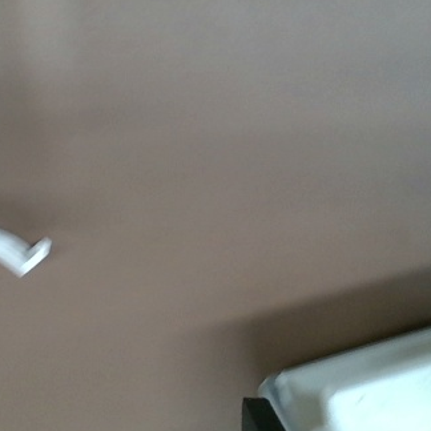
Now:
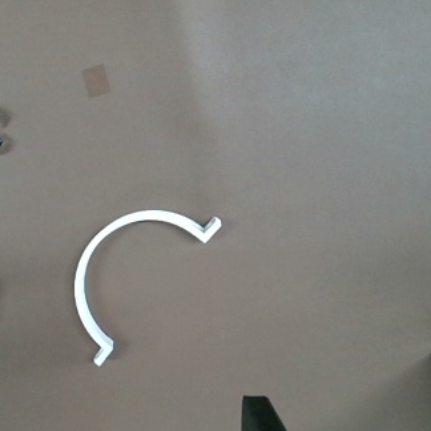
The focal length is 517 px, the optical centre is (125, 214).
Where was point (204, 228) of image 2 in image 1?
[30, 252]
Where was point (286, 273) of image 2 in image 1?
[119, 302]
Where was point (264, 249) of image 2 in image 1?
[96, 276]
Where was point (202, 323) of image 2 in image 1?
[23, 348]
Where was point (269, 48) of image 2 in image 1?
[124, 46]
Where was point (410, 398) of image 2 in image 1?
[228, 420]
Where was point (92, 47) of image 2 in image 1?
out of view
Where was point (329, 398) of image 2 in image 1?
[150, 419]
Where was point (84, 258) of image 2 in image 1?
out of view
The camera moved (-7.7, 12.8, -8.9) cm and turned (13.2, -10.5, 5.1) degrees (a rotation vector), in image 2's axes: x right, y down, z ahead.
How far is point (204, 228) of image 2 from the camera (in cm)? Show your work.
Match in image 1: (30, 252)
Lens distortion: small
With the camera's turn undone = (30, 252) rotated by (-13.2, 10.5, -5.1) degrees = (133, 379)
Shift in y = 379 - 228 = 151 px
Pixels from centre = 379 - 214 = 165 px
Depth = (focal length * move down - pixels from centre * move ahead) / shift = (517 * 12.8 - 165 * (-8.9)) / 151 = (6617.6 - (-1468.5)) / 151 = 8086.1 / 151 = 53.6 cm
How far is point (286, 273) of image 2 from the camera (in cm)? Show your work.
Match in image 1: (119, 302)
Lens distortion: small
With the camera's turn undone = (119, 302) rotated by (-13.2, 10.5, -5.1) degrees = (232, 431)
Shift in y = 431 - 273 = 158 px
Pixels from centre = 431 - 214 = 217 px
Depth = (focal length * move down - pixels from centre * move ahead) / shift = (517 * 12.8 - 217 * (-8.9)) / 158 = (6617.6 - (-1931.3)) / 158 = 8548.9 / 158 = 54.1 cm
